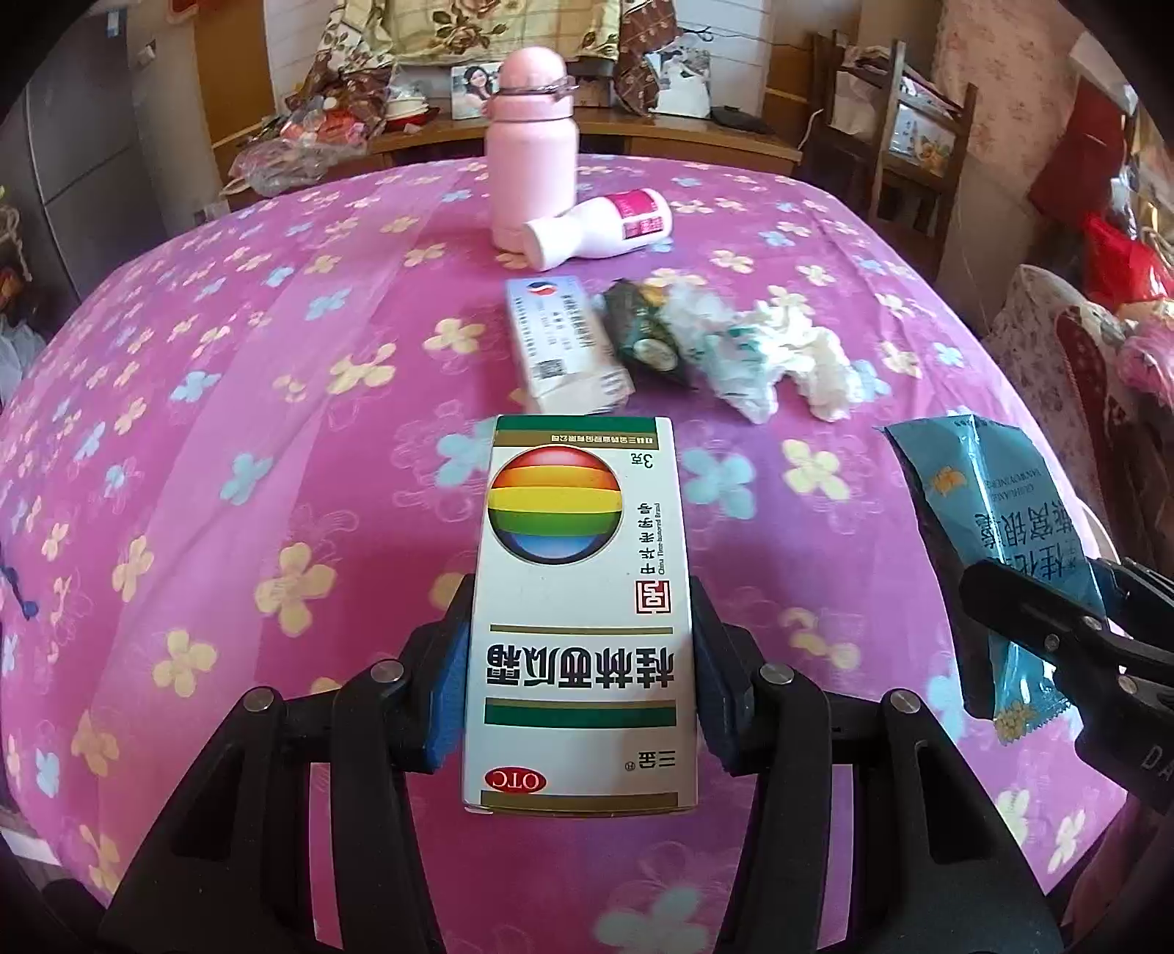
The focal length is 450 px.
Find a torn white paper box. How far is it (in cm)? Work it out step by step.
Position in the image: (569, 346)
Opposite edges: (518, 355), (606, 335)
Apparent size = sqrt((606 - 518)^2 + (355 - 335)^2) = 90 px
True size ≈ 4.5 cm
Depth = focal length * true size / apparent size = 450 * 4.5 / 90 = 22.5 cm
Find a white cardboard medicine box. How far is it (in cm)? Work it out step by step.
Position in the image: (580, 610)
Opposite edges: (472, 615), (691, 617)
Apparent size = sqrt((691 - 472)^2 + (617 - 615)^2) = 219 px
True size ≈ 4.9 cm
Depth = focal length * true size / apparent size = 450 * 4.9 / 219 = 10.1 cm
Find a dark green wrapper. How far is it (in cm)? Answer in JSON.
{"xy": [646, 338], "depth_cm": 20.6}
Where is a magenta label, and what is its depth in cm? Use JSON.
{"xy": [638, 206], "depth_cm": 28.8}
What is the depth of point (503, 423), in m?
0.124
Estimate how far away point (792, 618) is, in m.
0.156
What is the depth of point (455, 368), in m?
0.236
